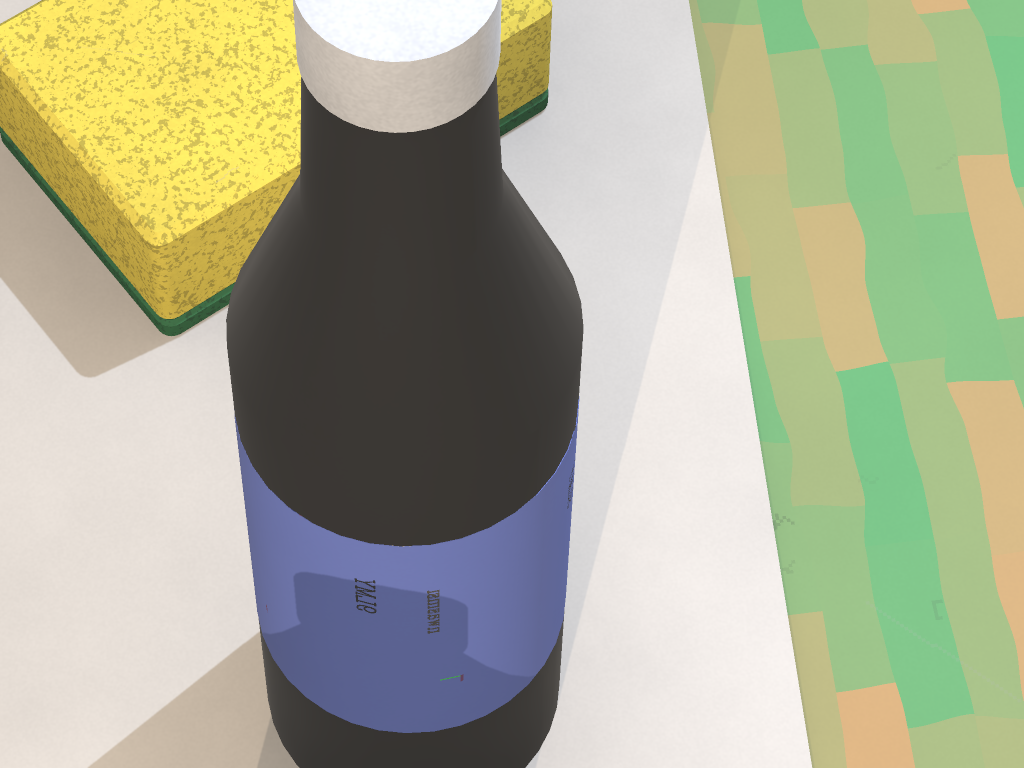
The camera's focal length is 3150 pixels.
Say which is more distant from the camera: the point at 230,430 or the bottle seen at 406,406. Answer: The point at 230,430.
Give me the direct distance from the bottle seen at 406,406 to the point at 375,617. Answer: 6.6 centimeters.
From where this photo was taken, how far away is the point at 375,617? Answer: 55.7 centimeters.
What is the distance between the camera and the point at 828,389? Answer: 68.6 centimeters.
